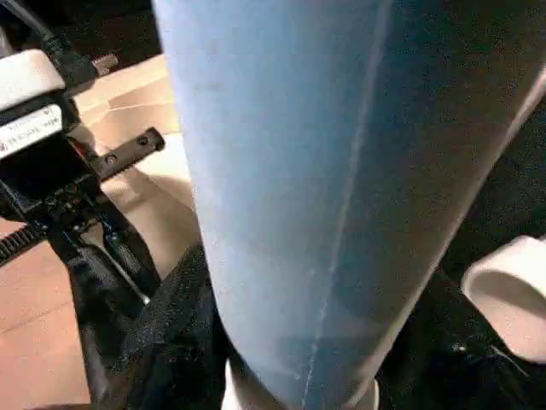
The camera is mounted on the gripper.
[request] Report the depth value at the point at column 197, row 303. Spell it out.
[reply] eight centimetres
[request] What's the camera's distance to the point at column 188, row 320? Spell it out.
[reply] seven centimetres
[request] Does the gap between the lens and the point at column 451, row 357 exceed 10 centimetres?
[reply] no
